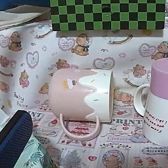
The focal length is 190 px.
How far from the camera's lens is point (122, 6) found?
0.259 metres

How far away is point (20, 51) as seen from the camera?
1.146ft

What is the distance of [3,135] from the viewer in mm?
88

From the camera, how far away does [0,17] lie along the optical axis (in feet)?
1.127

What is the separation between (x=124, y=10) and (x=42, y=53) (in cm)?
15.7

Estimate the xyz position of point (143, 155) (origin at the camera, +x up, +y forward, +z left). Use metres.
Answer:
(-0.096, 0.233, -0.073)

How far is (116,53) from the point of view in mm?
307

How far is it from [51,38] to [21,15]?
10.1 centimetres

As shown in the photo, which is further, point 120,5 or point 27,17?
point 27,17

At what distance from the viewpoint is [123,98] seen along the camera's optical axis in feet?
1.143

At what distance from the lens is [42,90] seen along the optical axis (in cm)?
35.2

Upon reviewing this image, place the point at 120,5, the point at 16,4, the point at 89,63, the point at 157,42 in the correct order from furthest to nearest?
the point at 16,4 → the point at 89,63 → the point at 157,42 → the point at 120,5

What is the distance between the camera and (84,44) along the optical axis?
12.19 inches

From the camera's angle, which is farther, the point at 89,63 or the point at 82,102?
the point at 89,63

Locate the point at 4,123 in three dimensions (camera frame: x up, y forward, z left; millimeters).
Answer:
(-46, 203, 90)

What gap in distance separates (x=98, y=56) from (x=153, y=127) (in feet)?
0.470

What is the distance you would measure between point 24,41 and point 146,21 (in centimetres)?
21.7
